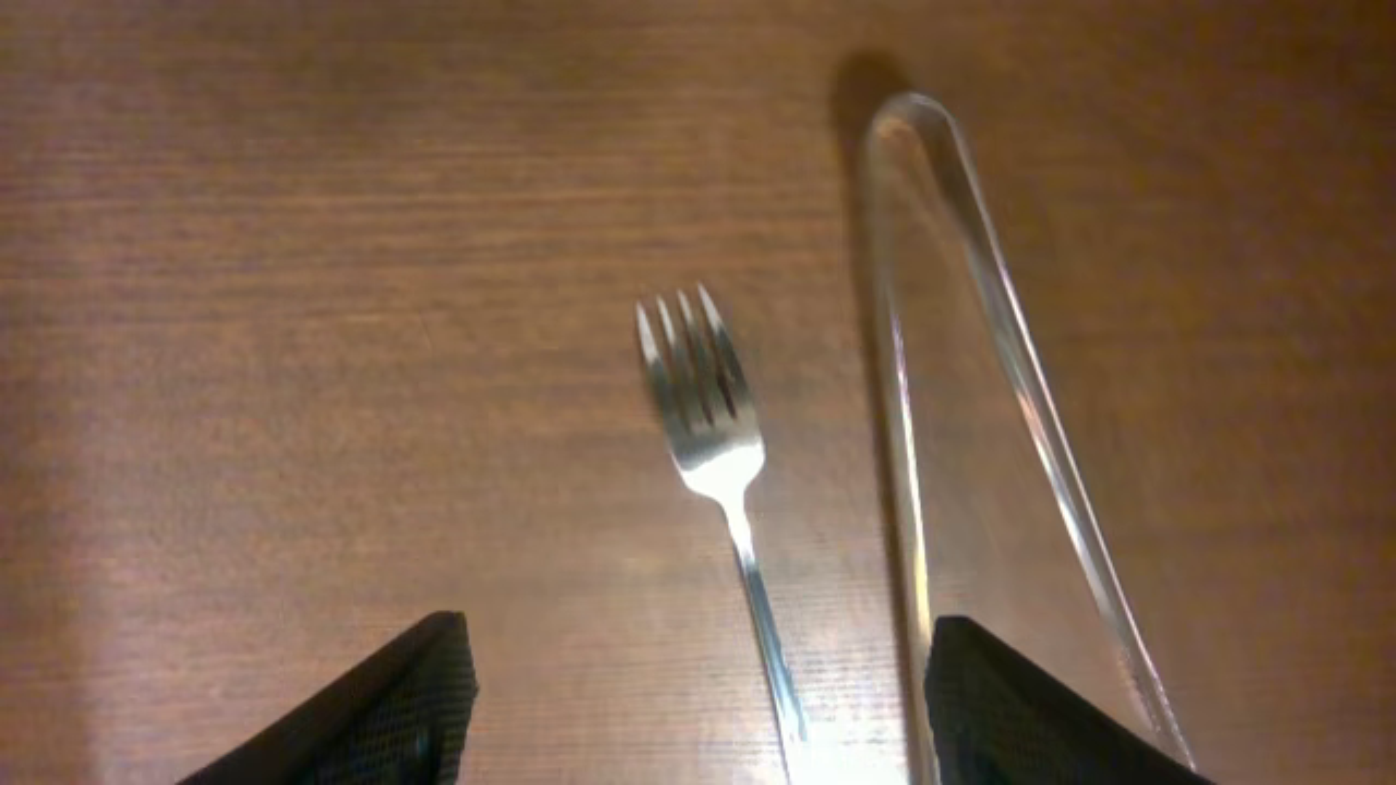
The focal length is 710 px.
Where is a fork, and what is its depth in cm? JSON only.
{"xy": [690, 369], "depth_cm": 20.0}
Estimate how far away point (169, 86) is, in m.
0.180
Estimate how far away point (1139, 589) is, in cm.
22.2
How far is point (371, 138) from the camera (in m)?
0.186
